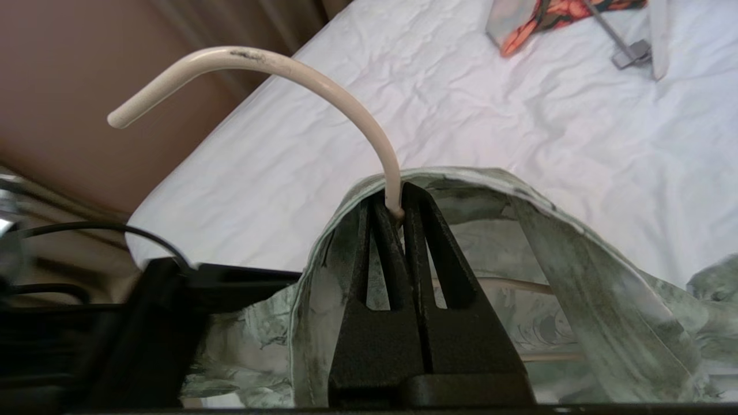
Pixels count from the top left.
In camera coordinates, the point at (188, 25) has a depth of 144 cm.
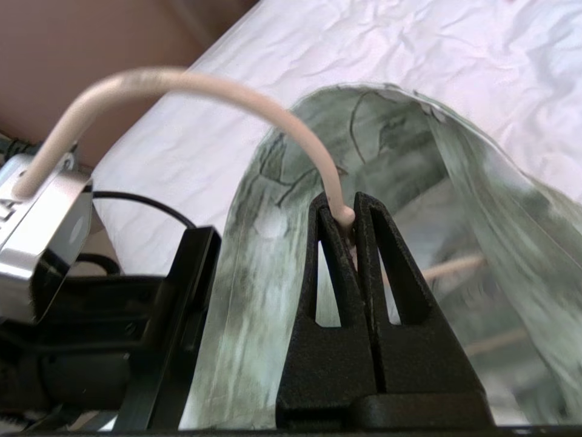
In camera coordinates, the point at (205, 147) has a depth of 73 cm.
